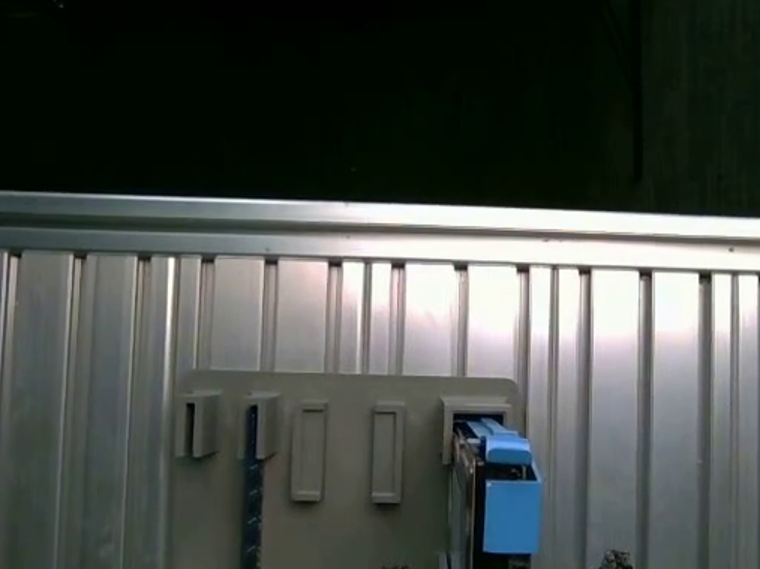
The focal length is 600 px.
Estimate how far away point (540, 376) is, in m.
0.375
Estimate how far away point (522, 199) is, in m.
1.187
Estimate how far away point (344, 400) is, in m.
0.359
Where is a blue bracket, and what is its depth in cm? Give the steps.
Location: (511, 502)
Opposite edges: (485, 488), (540, 482)
Size in pixels = sqrt((540 - 485)^2 + (488 - 482)^2) = 55 px
Real size ≈ 2.0 cm
Depth = focal length * real size / size in pixels = 600 * 2.0 / 55 = 21.8 cm
